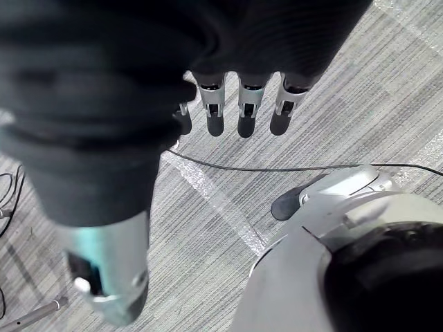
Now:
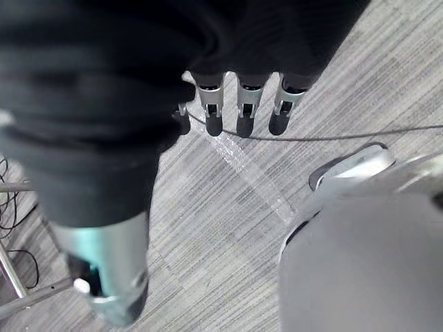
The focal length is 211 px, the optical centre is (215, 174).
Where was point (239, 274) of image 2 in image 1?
[209, 300]
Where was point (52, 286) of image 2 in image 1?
[18, 322]
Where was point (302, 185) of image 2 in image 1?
[266, 212]
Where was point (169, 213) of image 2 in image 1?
hidden
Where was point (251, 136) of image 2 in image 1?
[219, 165]
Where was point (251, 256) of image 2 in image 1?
[220, 282]
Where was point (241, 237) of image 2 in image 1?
[211, 264]
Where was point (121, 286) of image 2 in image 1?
on the gripper
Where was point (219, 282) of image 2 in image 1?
[190, 309]
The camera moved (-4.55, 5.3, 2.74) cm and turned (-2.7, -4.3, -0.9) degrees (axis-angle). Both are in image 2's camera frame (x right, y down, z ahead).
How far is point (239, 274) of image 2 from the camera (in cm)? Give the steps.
Match in image 1: (209, 300)
Lens distortion: small
Without the rotation = (209, 300) rotated by (2.7, 4.3, 0.9) degrees = (223, 287)
Shift in x = 223 - 239 = -16 px
Pixels from centre = 223 - 215 = 8 px
Depth = (focal length * move right - pixels from centre * move ahead) / shift = (211 * (-4.55) - 8 * 2.74) / (-16) = (-960.05 - 21.92) / (-16) = -981.97 / (-16) = 61.4 cm
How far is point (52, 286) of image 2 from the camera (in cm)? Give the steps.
Match in image 1: (18, 322)
Lens distortion: too large to triangulate
Depth ~ 64.7 cm
